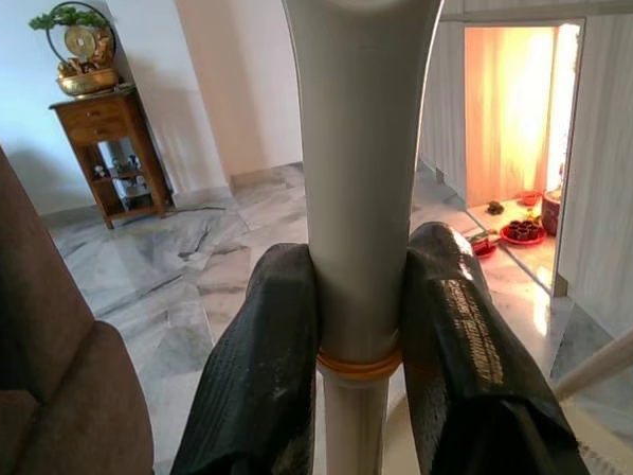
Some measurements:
(1) How much distance lies between the point at (609, 326) and the point at (351, 196), point to point (m)? Number only.
Solution: 1.235
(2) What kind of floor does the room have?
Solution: The room has a shiny, marble-look tiled floor with grey veining.
(3) Depth estimate for the point at (612, 21), please. Use m. Number only.
Solution: 0.852
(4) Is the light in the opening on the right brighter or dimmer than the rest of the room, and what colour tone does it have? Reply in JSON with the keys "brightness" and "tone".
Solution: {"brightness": "brighter", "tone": "warm orange"}
(5) I want to know how far the point at (351, 196) is from the camera. Use m. Number only.
Solution: 0.077
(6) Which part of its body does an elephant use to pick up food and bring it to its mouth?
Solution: An elephant uses its trunk to pick up food and bring it to its mouth.
(7) Identify whichever of the point at (3, 180) and the point at (357, 169) lies farther from the camera.
Solution: point at (3, 180)
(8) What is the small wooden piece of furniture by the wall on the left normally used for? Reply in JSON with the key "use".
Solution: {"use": "storing small items and displaying ornaments"}
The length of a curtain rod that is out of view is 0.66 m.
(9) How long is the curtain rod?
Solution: 0.66 m
